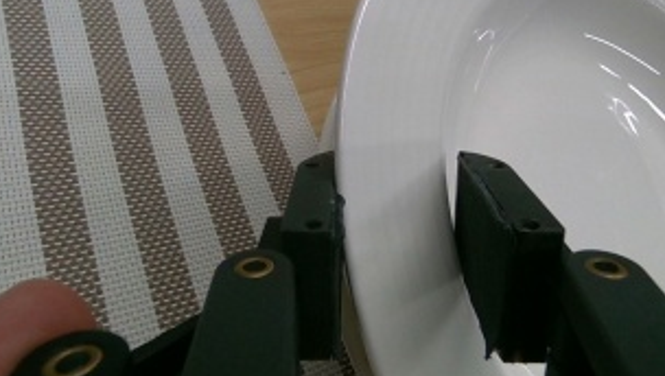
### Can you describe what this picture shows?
A black two-jawed gripper is positioned around the rim of a shiny white dish, with a striped woven mat on a wooden surface to the left and a fingertip in the lower left corner.

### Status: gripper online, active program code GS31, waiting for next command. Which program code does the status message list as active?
GS31

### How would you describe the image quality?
The image is somewhat soft and grainy, with bright reflections on the glossy surface.

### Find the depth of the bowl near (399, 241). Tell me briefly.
From the viewpoint of this photo, the bowl near (399, 241) is 8.9 centimetres away.

